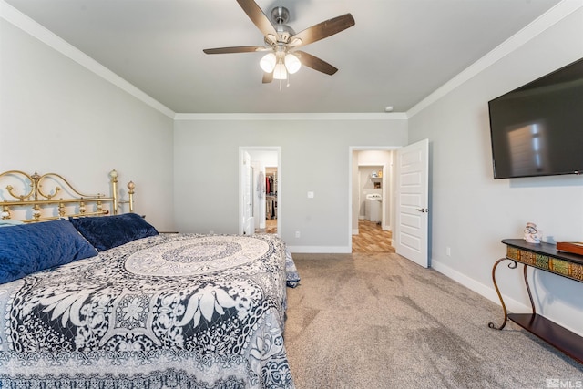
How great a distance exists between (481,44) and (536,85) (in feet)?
2.41

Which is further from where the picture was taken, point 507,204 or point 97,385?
point 507,204

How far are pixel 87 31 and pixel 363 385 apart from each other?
11.6 ft

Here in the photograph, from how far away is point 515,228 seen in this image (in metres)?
2.11

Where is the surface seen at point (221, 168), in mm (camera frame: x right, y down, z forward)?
(-1319, -500, 4113)

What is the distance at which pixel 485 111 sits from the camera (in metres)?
2.40

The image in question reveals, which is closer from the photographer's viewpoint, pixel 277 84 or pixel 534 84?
pixel 534 84

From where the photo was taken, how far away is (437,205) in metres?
3.22

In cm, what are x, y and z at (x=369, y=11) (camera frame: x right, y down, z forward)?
(61, -144, 170)

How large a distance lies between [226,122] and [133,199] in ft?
6.64

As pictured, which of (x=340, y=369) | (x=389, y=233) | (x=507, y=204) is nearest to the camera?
(x=340, y=369)

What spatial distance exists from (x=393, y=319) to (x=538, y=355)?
0.94 m

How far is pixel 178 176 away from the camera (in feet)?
13.5

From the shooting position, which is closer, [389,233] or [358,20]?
[358,20]

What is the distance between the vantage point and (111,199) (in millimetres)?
2625

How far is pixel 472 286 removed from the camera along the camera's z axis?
256 cm

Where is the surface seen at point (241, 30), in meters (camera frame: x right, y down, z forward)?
(-0.44, -1.46, 1.93)

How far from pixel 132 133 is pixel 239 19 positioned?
2252 millimetres

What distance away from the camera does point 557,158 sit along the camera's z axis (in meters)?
1.62

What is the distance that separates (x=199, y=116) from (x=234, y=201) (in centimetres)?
173

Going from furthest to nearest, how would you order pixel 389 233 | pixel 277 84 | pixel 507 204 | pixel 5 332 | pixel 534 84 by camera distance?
pixel 389 233
pixel 277 84
pixel 507 204
pixel 534 84
pixel 5 332

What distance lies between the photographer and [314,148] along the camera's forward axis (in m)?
4.09

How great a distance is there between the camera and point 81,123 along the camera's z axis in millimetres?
2316
